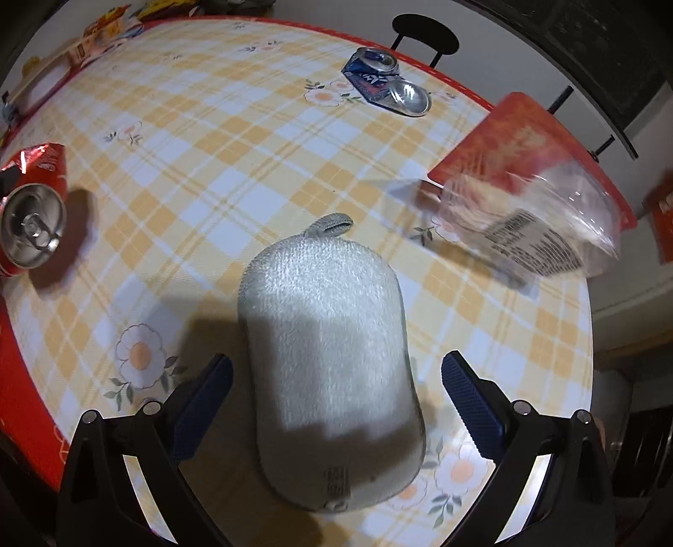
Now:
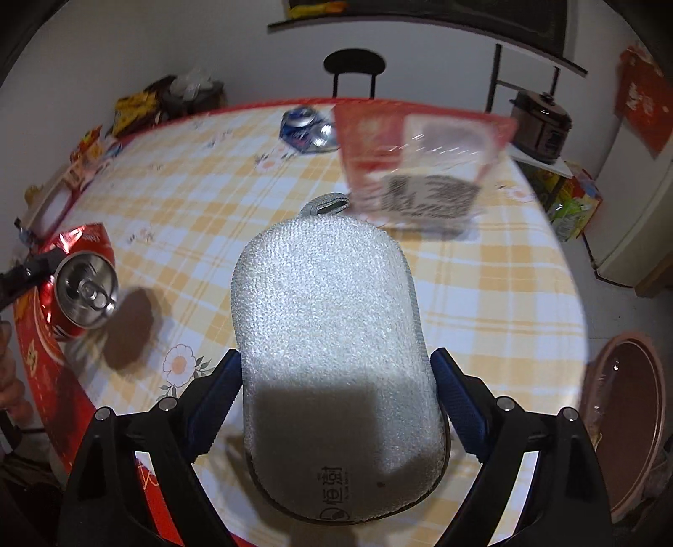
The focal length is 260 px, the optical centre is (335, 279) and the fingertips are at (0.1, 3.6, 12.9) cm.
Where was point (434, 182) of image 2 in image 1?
[549, 237]
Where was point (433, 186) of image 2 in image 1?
[545, 239]
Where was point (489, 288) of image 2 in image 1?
[535, 360]
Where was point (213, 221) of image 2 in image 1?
[230, 144]
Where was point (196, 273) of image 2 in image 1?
[188, 215]
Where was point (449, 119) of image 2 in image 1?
[595, 181]
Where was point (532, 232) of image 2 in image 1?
[581, 313]
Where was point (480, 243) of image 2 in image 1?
[538, 305]
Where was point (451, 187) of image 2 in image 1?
[558, 249]
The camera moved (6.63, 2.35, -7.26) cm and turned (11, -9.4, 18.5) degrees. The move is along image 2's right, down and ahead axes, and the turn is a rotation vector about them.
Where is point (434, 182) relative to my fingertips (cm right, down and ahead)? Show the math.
Same point in image 1: (549, 237)
Lens distortion: too large to triangulate
Depth by eye ≈ 17.8 cm
Right of the camera ≈ 7.6 cm
Down from the camera ≈ -7.4 cm
From the fingertips = (right, down, depth) − fingertips = (7.6, -7.4, 17.8) − (0.1, 3.6, 12.9) = (7.5, -11.0, 4.9) cm
Between the fingers? no
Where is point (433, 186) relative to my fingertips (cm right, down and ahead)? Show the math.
Same point in image 1: (545, 239)
Lens distortion: too large to triangulate
Depth by eye ≈ 18.1 cm
Right of the camera ≈ 7.6 cm
Down from the camera ≈ -7.2 cm
From the fingertips = (right, down, depth) − fingertips = (7.6, -7.2, 18.1) − (0.1, 3.6, 12.9) = (7.5, -10.8, 5.2) cm
Between the fingers? no
